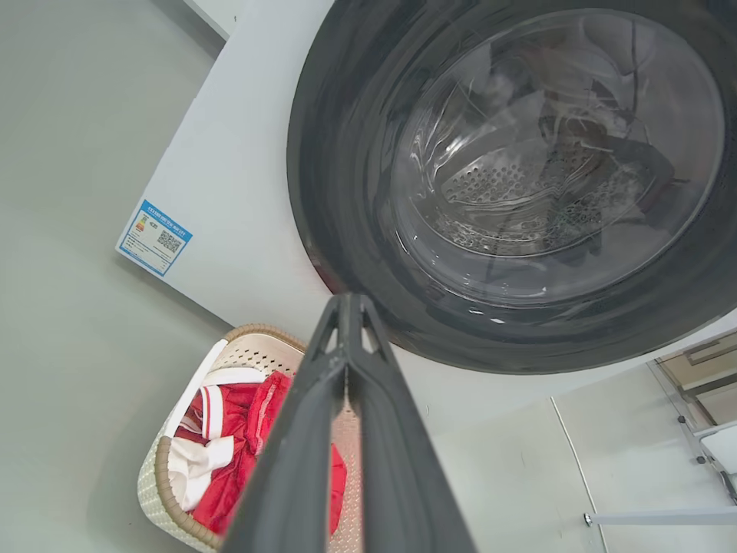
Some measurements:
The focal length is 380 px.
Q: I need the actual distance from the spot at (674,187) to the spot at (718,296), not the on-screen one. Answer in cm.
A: 12.5 cm
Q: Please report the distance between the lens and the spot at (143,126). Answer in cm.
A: 71.7 cm
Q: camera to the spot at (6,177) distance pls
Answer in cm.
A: 47.4 cm
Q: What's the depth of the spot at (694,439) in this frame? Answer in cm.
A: 249.3 cm
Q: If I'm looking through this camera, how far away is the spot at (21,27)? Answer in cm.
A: 62.2 cm
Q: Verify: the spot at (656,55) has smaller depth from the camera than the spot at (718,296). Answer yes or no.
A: yes
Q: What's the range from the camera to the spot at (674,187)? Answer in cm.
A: 36.5 cm
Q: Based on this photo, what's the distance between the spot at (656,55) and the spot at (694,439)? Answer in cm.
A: 321.6 cm
